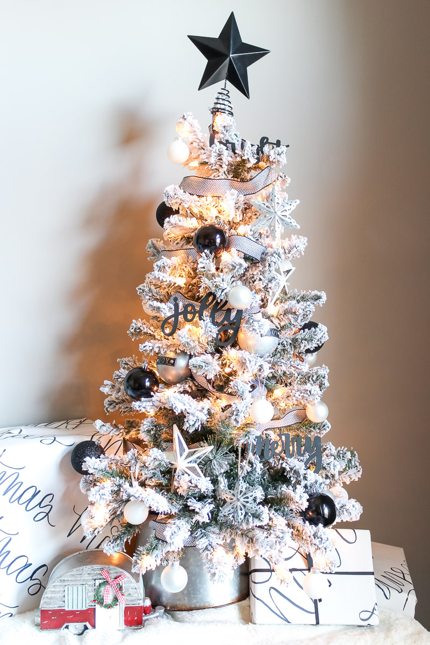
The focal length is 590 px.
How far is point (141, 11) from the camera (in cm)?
145.5
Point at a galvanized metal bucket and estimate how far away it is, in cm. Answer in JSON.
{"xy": [195, 583], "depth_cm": 114.1}
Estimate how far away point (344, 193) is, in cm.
153.8
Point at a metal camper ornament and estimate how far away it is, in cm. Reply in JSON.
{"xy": [94, 595], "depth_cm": 109.4}
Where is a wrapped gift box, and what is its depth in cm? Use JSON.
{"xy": [339, 593], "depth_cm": 112.8}
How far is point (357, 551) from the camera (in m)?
1.152
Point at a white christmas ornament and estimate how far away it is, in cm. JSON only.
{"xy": [186, 455], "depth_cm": 106.0}
